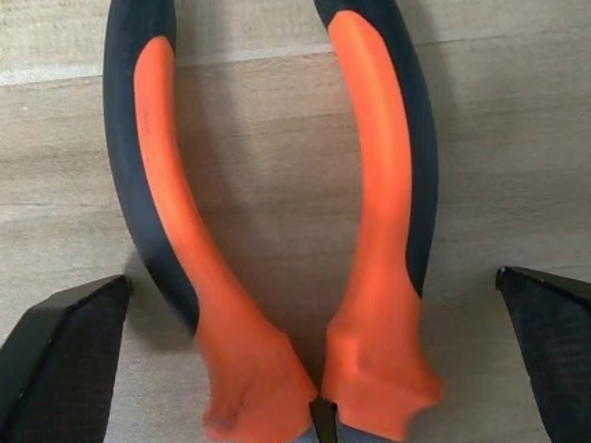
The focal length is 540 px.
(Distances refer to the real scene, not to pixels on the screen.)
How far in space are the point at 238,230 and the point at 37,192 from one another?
0.04m

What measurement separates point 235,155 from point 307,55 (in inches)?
0.98

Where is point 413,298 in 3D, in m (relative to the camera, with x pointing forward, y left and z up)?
(0.093, -0.020, -0.013)

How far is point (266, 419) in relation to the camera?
0.09 m

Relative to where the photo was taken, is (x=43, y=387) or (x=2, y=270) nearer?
(x=43, y=387)

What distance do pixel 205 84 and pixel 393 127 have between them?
0.127 ft

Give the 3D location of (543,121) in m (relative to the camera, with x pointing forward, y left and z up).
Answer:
(0.113, -0.050, 0.020)

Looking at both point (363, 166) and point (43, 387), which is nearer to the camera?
point (43, 387)

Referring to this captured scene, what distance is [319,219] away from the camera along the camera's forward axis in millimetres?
106

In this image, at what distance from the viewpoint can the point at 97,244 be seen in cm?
10.5

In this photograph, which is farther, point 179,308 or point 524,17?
point 524,17

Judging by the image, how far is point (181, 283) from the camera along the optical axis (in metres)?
0.09

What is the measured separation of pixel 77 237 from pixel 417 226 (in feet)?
0.21

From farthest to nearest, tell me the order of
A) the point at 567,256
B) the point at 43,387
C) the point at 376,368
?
the point at 567,256 > the point at 376,368 > the point at 43,387

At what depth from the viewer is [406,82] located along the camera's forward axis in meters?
0.10

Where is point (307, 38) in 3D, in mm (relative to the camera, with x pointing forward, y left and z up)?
(110, -2, 37)

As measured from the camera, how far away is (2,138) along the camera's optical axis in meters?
0.10

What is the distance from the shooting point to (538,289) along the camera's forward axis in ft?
0.30

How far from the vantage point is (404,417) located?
0.296ft

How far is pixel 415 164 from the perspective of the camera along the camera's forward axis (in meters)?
0.10

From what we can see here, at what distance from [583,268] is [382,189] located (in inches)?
1.94

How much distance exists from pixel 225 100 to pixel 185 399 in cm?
6.0

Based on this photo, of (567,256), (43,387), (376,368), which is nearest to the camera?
(43,387)
